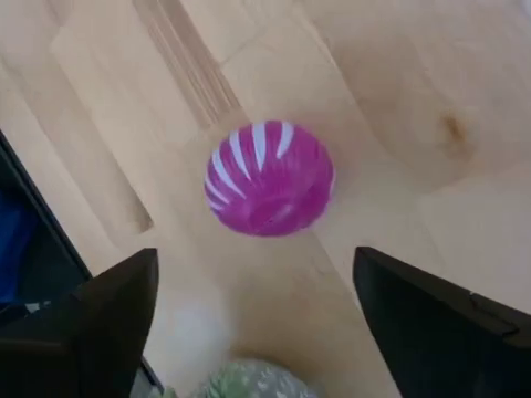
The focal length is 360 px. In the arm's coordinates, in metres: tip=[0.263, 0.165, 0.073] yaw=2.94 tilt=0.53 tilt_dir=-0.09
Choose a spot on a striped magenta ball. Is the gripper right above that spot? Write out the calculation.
Striped magenta ball: at (267, 179)
Where the gripper would land: (295, 216)
Gap right in the picture ≈ -0.010 m
Gap up in the picture ≈ 0.015 m
Picture right, in the arm's axes = (cos(yaw), sin(yaw)) = (cos(2.94), sin(2.94)) = (-0.980, 0.200)
Picture up, in the arm's axes = (-sin(yaw), cos(yaw)) = (-0.200, -0.980)
Move = gap right × picture right + gap up × picture up = -0.010 × (-0.980, 0.200) + 0.015 × (-0.200, -0.980) = (0.007, -0.017) m
Target = tip + move = (0.263, 0.165) + (0.007, -0.017) = (0.270, 0.148) m
Distance to move = √(0.007² + (-0.017)²) = 0.018 m
Lined up (within 0.02 m)? 0.018 < 0.02, so yes
